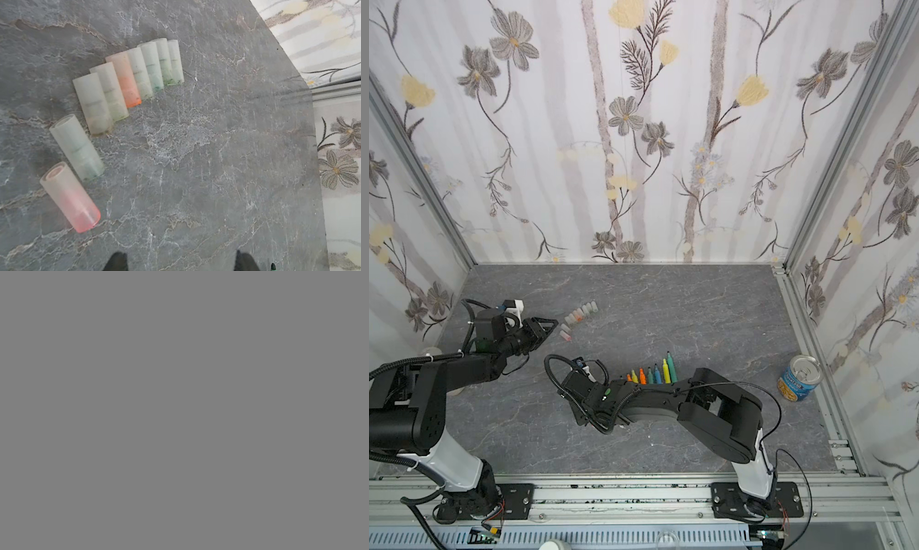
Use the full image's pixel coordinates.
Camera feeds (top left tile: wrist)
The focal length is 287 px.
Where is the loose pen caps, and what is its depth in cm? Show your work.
Pixel: (115, 90)
Edges: (100, 65), (124, 118)
Size in the image = √((124 − 100)² + (118 − 65)²) = 58 px
True size ≈ 3.6 cm
Distance = focal length × true size ÷ size in the image = 287 × 3.6 ÷ 58 = 17.8 cm
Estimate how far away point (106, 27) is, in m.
0.21
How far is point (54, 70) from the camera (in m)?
0.17
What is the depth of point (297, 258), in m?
0.48
